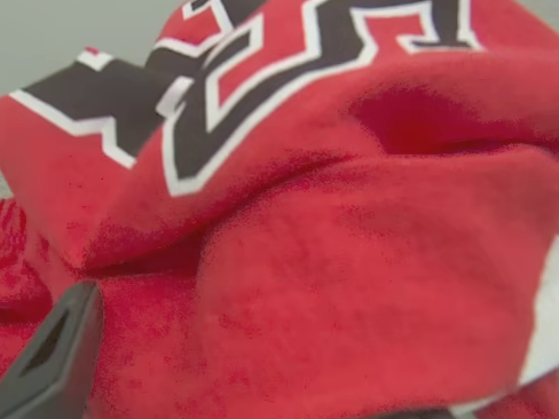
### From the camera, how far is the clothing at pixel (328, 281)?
Approx. 0.091 m.

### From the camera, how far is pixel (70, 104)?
Approx. 0.124 m.

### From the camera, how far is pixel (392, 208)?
Approx. 0.093 m.

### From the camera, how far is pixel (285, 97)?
Approx. 0.098 m.

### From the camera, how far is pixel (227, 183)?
Approx. 0.097 m.

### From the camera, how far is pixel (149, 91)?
Approx. 0.126 m.

